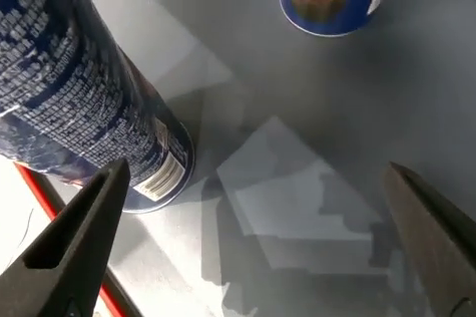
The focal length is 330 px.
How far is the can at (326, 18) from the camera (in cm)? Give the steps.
Real size ≈ 5.6 cm
Edges: (288, 18), (370, 18)
Apparent size = 370 - 288 = 82 px
Distance from the camera = focal length × real size / apparent size = 330 × 5.6 / 82 = 22.5 cm
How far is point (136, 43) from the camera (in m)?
0.25
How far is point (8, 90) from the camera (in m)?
0.08
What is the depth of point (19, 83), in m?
0.08
